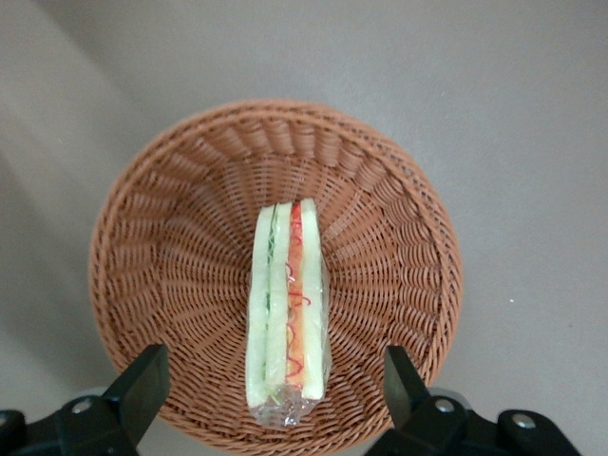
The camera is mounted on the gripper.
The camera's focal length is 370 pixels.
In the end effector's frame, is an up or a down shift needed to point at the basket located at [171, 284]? Down.
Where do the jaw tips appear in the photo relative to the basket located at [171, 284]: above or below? Below.
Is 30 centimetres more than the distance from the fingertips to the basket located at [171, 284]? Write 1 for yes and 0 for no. 1
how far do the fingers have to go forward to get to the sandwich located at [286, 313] 0.078 metres.
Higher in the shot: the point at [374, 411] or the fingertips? The fingertips.
